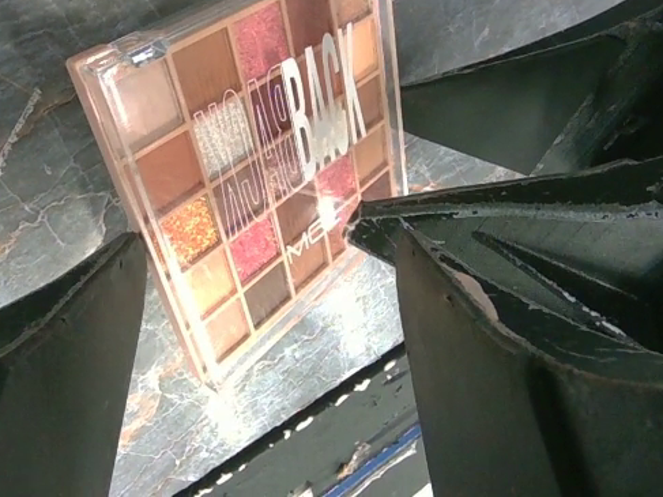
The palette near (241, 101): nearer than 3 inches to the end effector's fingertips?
yes
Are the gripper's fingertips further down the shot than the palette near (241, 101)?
yes
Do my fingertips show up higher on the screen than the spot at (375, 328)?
yes
